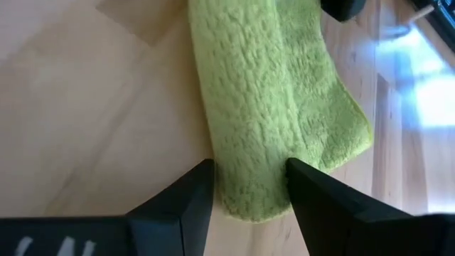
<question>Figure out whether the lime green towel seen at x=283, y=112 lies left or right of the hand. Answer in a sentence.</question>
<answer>The side of the gripper that the lime green towel is on is the right.</answer>
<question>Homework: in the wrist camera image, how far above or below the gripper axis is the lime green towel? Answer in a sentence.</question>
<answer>According to the wrist camera, the lime green towel sits relative to the claw's center line at 2.4 cm up.</answer>
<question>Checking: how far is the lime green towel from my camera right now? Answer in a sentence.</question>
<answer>In camera coordinates, the lime green towel has a depth of 11.2 cm.</answer>
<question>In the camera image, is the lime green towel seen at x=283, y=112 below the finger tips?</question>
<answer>No.</answer>
